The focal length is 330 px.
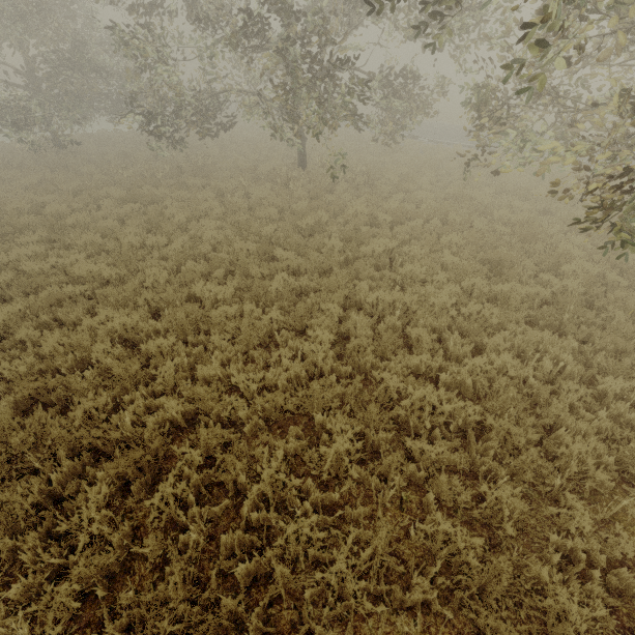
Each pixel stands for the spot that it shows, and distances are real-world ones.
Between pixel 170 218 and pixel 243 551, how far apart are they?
10154 mm

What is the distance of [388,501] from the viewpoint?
4.10 metres

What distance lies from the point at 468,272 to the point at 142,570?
291 inches

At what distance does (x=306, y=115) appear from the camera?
9.28 meters

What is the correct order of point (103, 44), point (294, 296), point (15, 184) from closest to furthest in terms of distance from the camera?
1. point (294, 296)
2. point (15, 184)
3. point (103, 44)

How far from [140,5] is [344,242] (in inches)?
399

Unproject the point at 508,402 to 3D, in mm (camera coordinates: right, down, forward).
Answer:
(2633, 1169, 4644)

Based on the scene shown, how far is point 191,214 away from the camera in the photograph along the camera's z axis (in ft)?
35.9

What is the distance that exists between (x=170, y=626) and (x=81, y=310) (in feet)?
19.6

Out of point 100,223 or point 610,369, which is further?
point 100,223

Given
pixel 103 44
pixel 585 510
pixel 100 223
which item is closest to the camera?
pixel 585 510

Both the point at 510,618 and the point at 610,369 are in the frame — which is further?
the point at 610,369

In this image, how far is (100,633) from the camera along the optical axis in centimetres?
316

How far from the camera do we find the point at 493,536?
12.5ft

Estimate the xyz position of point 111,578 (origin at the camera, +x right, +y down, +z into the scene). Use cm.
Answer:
(-217, 274, 349)

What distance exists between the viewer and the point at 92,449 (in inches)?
184

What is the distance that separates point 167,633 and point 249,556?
922 millimetres

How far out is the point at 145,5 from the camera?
34.0 ft

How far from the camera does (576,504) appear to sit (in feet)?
12.1

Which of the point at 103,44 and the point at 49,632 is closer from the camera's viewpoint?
the point at 49,632

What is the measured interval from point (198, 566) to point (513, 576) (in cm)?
316

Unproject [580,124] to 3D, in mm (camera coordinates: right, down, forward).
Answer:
(4557, -3347, 5764)

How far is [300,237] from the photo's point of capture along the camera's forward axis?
9.93m
